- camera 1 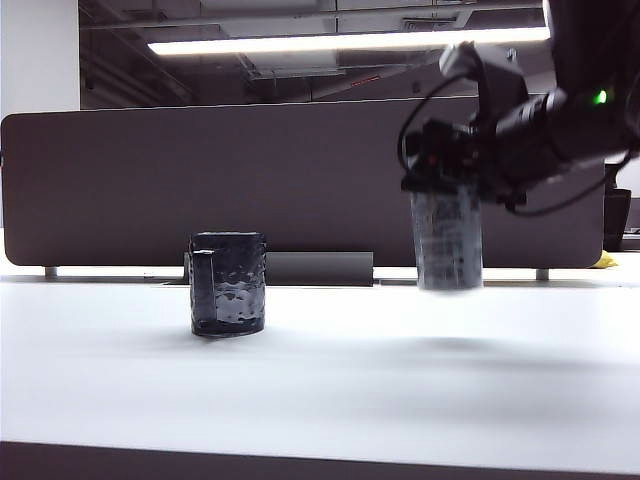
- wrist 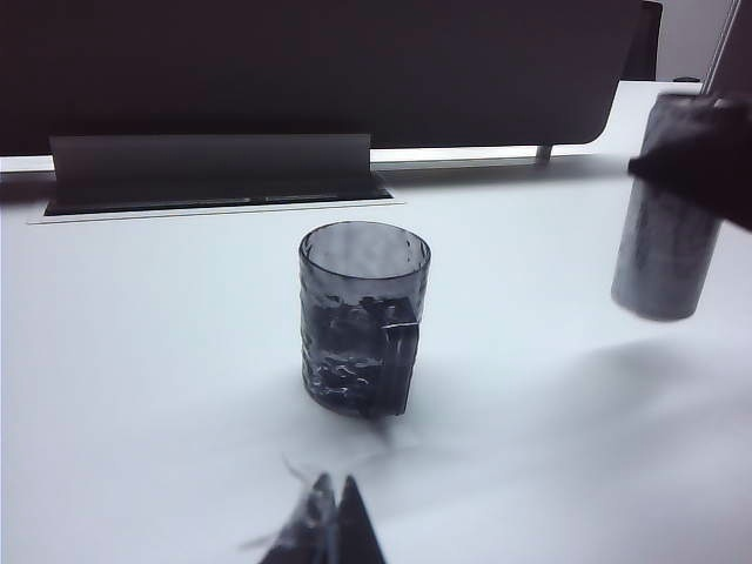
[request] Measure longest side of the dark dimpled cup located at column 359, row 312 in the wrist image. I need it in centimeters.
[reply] 12.2
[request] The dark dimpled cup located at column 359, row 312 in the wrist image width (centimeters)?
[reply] 7.0
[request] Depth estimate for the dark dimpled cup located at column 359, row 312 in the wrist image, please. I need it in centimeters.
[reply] 28.8
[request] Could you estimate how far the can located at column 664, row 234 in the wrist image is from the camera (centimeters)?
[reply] 34.2
